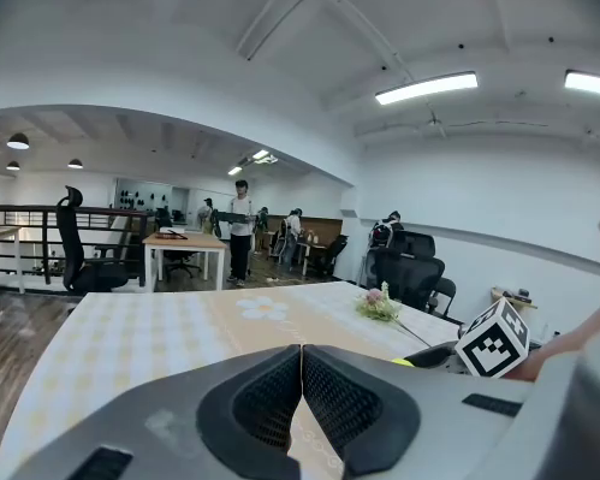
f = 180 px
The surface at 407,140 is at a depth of 2.954 m.
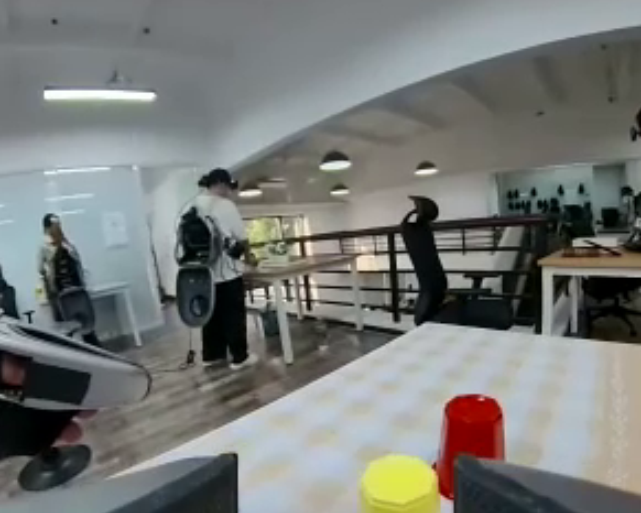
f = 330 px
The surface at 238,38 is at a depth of 3.875 m.
